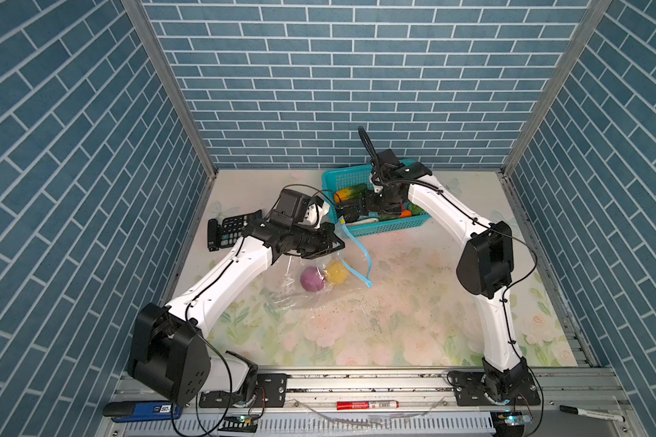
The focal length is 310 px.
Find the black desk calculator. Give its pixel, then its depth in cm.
(230, 225), 104.8 cm
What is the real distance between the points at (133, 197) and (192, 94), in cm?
38.9
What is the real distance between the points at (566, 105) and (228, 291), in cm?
106.8
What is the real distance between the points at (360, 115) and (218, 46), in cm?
47.6
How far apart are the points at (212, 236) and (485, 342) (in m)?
0.831
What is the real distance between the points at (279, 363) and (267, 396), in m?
0.077
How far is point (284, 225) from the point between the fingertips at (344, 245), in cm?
21.2
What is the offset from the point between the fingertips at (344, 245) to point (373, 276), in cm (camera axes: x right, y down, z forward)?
8.9, 11.9, 15.9
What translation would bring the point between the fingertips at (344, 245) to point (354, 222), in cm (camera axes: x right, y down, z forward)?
2.9, -4.0, 22.3
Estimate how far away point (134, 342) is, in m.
0.425
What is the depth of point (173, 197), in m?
1.005
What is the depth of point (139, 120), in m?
0.845
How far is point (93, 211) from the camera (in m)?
0.685
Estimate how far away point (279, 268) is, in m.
0.950
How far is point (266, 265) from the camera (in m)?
0.564
